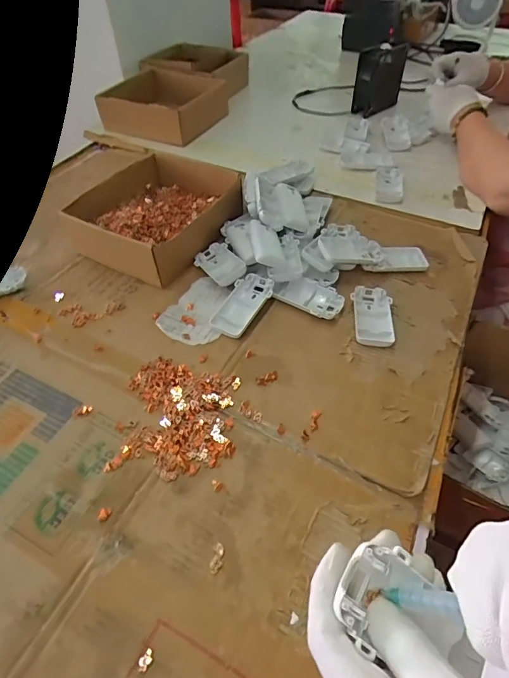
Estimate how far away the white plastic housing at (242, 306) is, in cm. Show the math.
Edges: (263, 277), (220, 334)
True span ≈ 9.1 cm
Apparent span = sqrt((263 - 220)^2 + (334 - 277)^2) = 71 px
Focal length ≈ 420 px
Distance = focal length * true span / apparent span = 420 * 9.1 / 71 = 53.8 cm
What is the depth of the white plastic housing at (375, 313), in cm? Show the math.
Edges: (370, 287), (375, 347)
True span ≈ 7.6 cm
Apparent span = sqrt((375 - 370)^2 + (347 - 287)^2) = 60 px
Distance = focal length * true span / apparent span = 420 * 7.6 / 60 = 53.2 cm
